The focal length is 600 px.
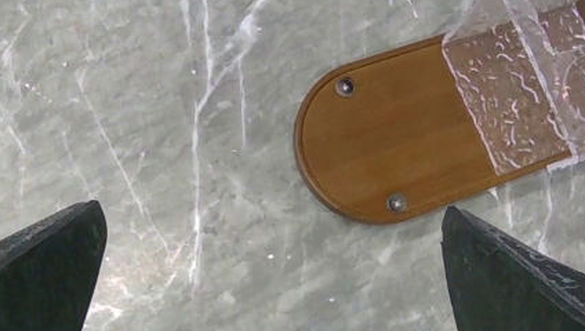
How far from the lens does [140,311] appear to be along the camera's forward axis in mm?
344

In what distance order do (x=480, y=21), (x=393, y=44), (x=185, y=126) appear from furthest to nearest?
(x=393, y=44), (x=185, y=126), (x=480, y=21)

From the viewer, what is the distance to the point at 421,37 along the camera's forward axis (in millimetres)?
403

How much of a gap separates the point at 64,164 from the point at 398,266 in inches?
8.32

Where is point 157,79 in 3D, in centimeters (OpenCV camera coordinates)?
(-8.5, -5.5, 37.5)

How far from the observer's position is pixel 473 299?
12.5cm

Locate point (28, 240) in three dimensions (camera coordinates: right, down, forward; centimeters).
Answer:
(-5.0, 1.4, 11.2)

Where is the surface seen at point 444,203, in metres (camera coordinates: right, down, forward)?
(0.091, 0.022, 0.353)

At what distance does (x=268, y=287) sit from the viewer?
1.167ft

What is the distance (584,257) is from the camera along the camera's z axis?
38.2 centimetres

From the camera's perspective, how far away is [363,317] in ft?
1.175

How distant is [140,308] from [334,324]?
11.4 cm

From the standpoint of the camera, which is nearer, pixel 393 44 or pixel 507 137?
pixel 507 137

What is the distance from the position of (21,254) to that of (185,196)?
0.837 feet

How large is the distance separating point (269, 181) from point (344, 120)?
0.196 feet

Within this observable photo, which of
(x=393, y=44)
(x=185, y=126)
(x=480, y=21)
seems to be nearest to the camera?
(x=480, y=21)

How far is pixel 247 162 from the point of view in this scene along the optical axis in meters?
0.370

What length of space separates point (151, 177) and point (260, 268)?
0.086 metres

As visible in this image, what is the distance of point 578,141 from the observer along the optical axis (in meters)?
0.284

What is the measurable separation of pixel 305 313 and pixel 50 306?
25.0 centimetres

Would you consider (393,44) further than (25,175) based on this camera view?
Yes

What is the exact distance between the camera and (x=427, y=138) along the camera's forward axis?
358 millimetres
